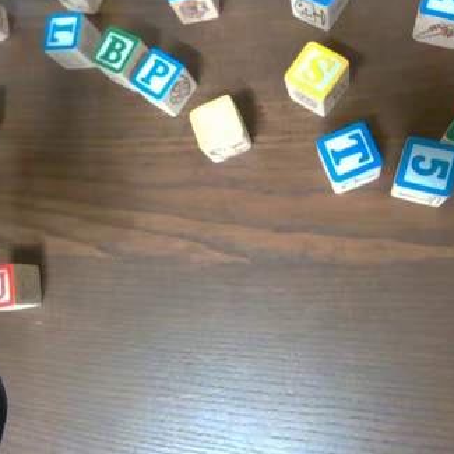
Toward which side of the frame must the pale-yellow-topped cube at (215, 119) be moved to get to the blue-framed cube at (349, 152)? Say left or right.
right

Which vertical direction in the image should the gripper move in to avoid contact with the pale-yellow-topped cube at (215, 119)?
down

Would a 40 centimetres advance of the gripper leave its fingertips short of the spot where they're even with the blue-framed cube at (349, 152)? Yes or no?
no

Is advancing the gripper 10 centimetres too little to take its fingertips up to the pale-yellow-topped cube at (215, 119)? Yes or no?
yes

